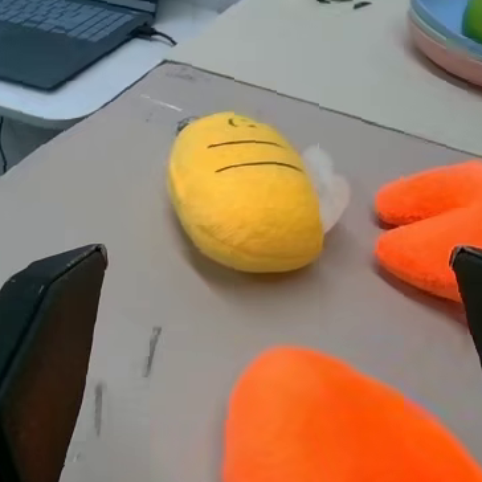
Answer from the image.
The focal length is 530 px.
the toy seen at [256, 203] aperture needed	9 cm
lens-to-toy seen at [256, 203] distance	23 cm
